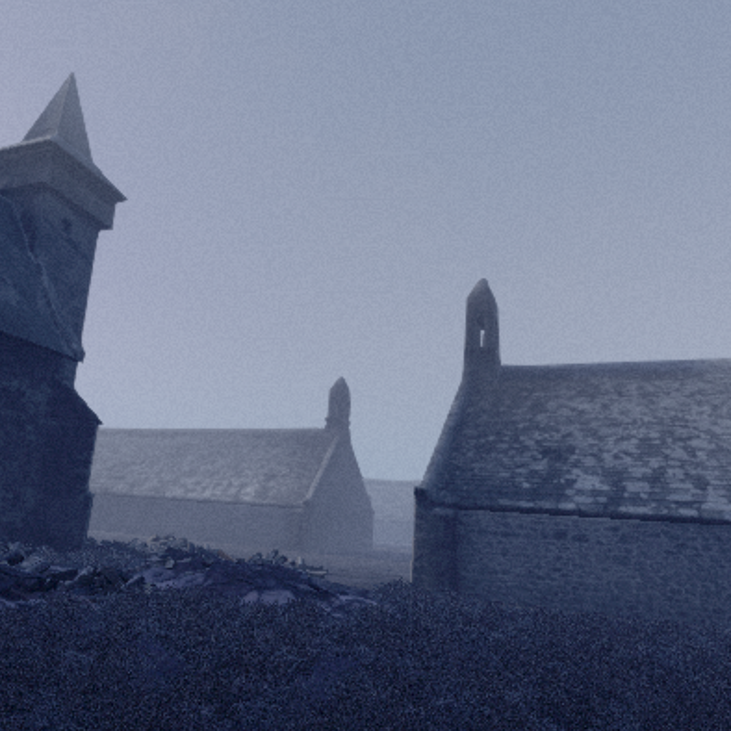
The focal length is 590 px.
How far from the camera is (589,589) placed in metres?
17.6

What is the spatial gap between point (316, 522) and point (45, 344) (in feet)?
79.3

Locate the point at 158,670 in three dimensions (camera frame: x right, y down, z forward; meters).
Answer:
(-2.55, 3.77, 6.79)

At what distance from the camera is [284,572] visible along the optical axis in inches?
574

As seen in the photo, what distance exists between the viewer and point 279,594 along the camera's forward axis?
1247 cm

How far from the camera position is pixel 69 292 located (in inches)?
910

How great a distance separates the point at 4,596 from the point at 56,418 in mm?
10695

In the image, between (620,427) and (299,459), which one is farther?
(299,459)

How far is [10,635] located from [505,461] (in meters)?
17.0

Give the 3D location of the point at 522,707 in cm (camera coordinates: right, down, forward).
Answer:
(165, 369, 636)

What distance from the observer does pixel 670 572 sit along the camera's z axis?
1718 centimetres

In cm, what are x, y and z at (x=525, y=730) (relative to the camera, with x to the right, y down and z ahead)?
(132, 306, 495)

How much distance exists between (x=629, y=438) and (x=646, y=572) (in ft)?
16.0

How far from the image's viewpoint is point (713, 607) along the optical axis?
1668cm

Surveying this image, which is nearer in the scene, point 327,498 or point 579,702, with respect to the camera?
point 579,702

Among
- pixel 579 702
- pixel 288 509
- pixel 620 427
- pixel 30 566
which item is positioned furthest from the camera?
pixel 288 509

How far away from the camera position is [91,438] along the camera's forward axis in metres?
19.1

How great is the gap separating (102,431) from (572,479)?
150ft

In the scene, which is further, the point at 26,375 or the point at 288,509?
the point at 288,509

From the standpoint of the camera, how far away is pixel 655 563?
56.9 ft

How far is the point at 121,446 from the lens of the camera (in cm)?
4978

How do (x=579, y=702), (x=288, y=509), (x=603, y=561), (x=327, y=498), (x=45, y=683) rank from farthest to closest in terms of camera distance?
(x=327, y=498), (x=288, y=509), (x=603, y=561), (x=579, y=702), (x=45, y=683)

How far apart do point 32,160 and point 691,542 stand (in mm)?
25766
